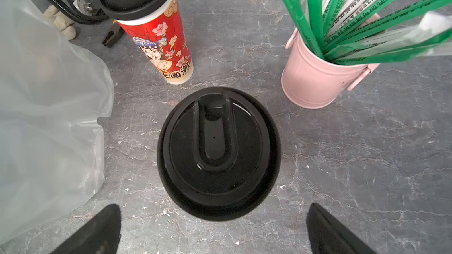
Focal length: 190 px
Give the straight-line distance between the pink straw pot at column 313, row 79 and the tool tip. ~21.7 centimeters
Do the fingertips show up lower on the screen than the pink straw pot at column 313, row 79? yes
